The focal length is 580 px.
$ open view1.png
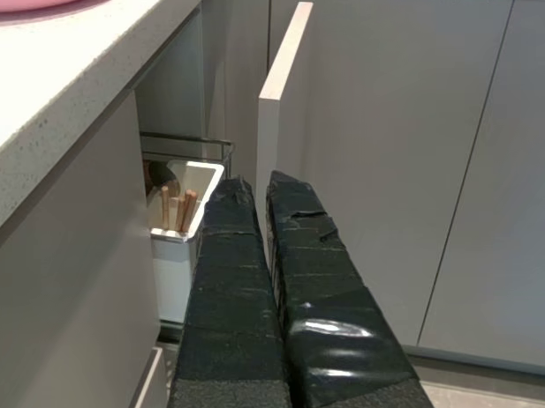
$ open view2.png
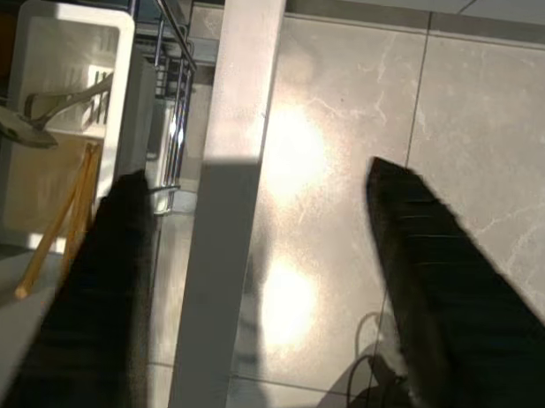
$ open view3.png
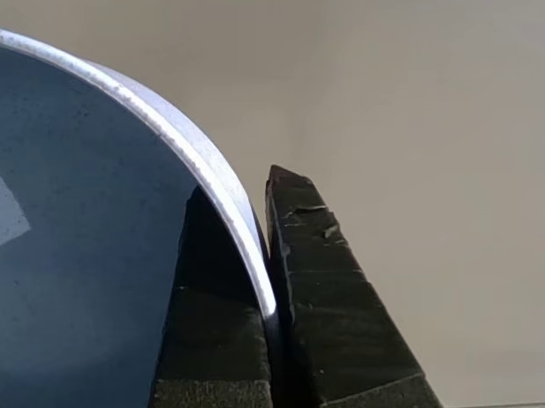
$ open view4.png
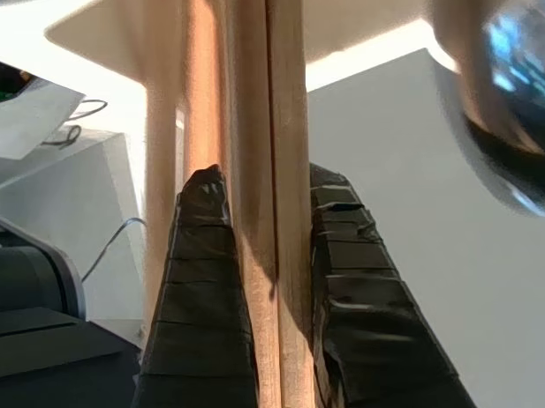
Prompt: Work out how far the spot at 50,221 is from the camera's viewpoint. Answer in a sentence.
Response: Along the camera's viewing axis, the spot at 50,221 is 155.6 cm out.

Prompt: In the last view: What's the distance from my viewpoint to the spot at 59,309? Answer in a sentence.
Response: The depth of the spot at 59,309 is 49.8 cm.

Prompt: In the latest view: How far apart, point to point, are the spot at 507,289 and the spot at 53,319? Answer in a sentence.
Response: As the crow flies, the spot at 507,289 to the spot at 53,319 is 65.7 cm.

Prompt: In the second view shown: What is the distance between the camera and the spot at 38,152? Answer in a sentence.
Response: The distance from the camera to the spot at 38,152 is 39.3 cm.

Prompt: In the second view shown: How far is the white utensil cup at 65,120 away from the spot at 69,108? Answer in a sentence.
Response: The distance from the white utensil cup at 65,120 to the spot at 69,108 is 0.9 cm.

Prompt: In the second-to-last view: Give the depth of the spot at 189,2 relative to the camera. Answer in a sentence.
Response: The photo places the spot at 189,2 at a depth of 21.1 cm.

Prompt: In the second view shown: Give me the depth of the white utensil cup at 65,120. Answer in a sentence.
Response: The distance from the camera to the white utensil cup at 65,120 is 39.9 cm.

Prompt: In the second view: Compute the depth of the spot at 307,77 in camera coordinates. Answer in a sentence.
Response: The estimated depth of the spot at 307,77 from the camera is 90.3 cm.

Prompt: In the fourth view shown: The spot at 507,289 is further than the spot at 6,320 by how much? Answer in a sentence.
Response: How much farther the spot at 507,289 is than the spot at 6,320 from the camera: 42.7 cm.

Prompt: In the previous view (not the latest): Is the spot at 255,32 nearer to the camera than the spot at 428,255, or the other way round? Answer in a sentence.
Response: For the spot at 428,255 versus the spot at 255,32, closer to the camera is the spot at 255,32.

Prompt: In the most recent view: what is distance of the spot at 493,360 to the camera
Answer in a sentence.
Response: The spot at 493,360 lies at roughly 86.2 cm from the camera.

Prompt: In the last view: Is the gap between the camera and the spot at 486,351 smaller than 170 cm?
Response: Yes.

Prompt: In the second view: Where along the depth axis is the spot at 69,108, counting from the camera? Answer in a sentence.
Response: The depth of the spot at 69,108 is 39.9 cm.

